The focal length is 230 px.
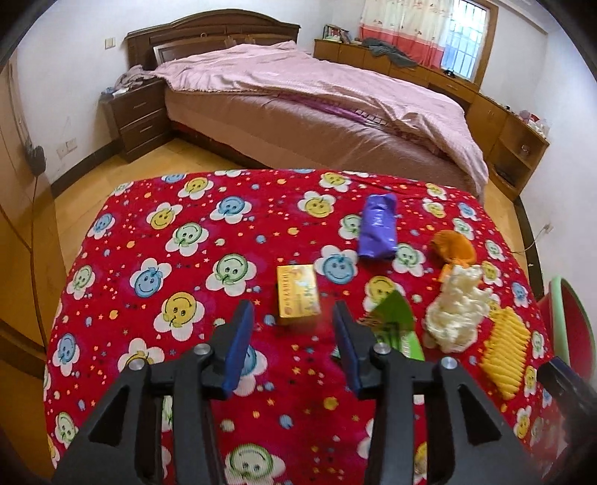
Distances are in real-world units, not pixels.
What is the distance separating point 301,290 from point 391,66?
3.22 meters

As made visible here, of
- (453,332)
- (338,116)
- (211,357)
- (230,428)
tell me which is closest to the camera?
(211,357)

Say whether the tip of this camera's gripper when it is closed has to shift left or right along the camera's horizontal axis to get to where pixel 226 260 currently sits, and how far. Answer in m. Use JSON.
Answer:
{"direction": "left", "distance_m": 0.057}

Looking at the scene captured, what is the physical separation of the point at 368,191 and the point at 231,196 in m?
0.16

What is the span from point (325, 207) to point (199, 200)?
13.3cm

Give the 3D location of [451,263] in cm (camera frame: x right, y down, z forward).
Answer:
(15.0, 1.6, 18.5)

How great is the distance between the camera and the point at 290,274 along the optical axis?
161 mm

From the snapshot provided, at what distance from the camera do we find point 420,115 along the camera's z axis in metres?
0.59

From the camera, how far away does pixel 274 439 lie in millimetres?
102

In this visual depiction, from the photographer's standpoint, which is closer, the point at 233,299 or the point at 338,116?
the point at 233,299

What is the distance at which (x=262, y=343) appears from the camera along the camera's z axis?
144mm

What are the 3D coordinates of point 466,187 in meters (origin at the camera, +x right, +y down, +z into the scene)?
(0.562, -0.194, 0.583)

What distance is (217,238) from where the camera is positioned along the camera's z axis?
196mm

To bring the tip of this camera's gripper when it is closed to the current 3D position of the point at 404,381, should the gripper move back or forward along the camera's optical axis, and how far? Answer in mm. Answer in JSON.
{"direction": "back", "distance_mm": 72}

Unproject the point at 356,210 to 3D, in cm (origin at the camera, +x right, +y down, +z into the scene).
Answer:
(6.4, -3.8, 23.3)

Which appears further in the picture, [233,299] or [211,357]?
[233,299]

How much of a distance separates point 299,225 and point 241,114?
966 mm

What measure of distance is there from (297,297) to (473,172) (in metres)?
0.75

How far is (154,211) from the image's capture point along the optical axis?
0.687ft

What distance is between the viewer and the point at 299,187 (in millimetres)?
248

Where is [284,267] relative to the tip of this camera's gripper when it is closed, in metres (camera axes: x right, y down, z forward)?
(-0.008, -0.020, 0.033)

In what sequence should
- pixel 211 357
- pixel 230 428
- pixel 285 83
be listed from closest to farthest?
pixel 211 357, pixel 230 428, pixel 285 83

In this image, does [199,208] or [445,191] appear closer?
[199,208]

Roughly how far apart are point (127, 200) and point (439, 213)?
38.9 centimetres

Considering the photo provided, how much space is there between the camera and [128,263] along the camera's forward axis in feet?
0.55

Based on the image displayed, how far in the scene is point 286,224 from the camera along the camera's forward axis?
21.2 cm

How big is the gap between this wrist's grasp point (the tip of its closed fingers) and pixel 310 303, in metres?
0.02
